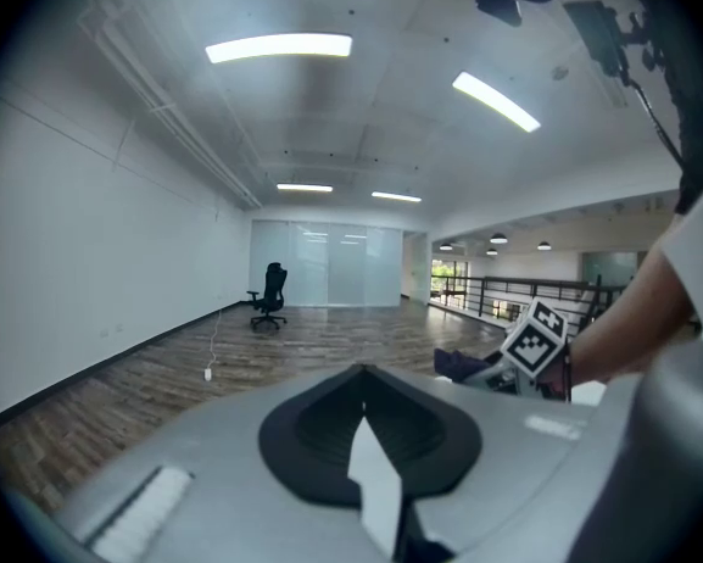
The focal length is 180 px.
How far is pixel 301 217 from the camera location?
14.458 feet

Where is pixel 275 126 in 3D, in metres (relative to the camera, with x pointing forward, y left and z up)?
(2.475, 1.305, 2.630)

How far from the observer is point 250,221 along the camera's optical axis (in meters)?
4.175

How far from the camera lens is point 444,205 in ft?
14.186

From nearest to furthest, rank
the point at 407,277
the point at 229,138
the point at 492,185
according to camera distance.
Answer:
the point at 229,138
the point at 492,185
the point at 407,277

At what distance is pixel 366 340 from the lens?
2.551 meters

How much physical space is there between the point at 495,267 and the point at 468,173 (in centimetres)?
255.5

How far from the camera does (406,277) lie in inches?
232.92

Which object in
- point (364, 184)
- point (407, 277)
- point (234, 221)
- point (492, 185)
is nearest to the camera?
point (492, 185)

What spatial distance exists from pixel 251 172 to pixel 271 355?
3883 millimetres

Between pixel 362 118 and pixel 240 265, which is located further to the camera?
pixel 240 265

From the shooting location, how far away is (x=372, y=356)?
6.847ft

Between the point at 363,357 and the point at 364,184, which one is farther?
the point at 364,184

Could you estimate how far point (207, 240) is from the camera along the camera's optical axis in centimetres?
284.1

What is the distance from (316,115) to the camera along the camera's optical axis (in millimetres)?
2311

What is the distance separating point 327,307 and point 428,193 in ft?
13.585

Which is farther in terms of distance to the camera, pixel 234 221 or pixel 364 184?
pixel 364 184

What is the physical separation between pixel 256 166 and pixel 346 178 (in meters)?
2.101

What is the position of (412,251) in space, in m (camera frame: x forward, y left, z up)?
(5.597, -1.910, 0.941)

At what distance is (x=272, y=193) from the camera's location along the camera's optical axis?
167.03 inches

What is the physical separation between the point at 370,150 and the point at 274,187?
2.557 meters

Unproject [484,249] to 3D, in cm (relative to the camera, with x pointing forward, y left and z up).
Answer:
(447.8, -372.3, 90.3)

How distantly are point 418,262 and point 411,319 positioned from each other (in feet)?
7.708
